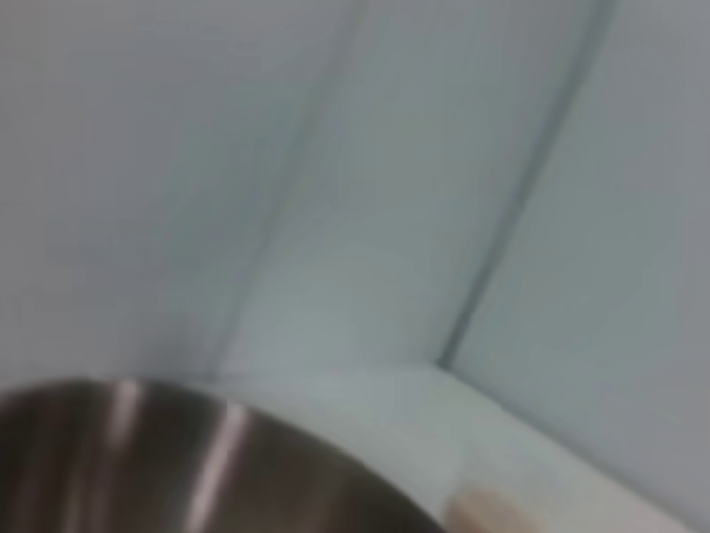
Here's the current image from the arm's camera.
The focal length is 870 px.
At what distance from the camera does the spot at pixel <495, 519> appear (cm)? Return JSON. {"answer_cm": 53.3}
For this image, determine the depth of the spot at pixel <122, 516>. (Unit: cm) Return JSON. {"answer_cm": 39.7}
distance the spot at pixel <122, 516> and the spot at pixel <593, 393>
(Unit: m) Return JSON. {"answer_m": 0.651}
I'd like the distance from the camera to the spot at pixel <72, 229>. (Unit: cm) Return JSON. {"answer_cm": 50.5}
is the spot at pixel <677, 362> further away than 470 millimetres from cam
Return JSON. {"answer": true}
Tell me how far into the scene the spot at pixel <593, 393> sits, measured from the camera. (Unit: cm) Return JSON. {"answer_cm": 94.2}
